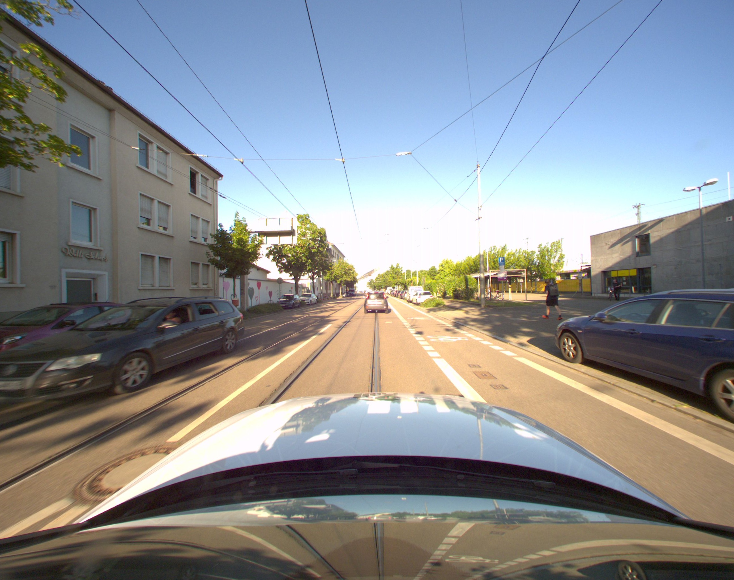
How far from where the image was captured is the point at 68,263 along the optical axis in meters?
11.1

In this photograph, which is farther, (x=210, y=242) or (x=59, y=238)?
(x=210, y=242)

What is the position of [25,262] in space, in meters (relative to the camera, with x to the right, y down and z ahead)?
(-11.98, -0.89, 9.49)

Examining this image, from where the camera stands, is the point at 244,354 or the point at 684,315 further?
the point at 244,354

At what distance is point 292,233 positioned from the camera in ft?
69.3

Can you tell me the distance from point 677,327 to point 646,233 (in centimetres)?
2925

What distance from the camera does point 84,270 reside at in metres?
11.6

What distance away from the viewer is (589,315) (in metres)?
5.34

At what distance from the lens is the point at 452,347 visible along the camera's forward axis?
7.42 meters

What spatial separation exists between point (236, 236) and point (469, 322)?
14.0m

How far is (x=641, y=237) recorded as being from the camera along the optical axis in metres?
27.9

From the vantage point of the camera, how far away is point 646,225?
24.2 m

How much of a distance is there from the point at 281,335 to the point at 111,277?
967 cm

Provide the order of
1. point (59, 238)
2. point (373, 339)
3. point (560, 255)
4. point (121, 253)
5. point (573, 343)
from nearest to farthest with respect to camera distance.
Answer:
point (573, 343) < point (373, 339) < point (59, 238) < point (121, 253) < point (560, 255)

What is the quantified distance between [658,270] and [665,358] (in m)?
28.1

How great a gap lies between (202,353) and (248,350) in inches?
59.6

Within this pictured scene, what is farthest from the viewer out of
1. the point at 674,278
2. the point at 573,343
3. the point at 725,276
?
the point at 674,278

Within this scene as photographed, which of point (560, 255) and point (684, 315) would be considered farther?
point (560, 255)

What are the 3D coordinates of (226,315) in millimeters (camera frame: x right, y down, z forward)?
(-3784, 689, 7150)

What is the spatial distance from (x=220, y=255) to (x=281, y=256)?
10.4 meters

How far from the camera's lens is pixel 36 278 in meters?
9.77

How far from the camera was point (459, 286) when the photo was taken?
2698 centimetres

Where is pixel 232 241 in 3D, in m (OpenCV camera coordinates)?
(-9.40, -3.13, 18.45)
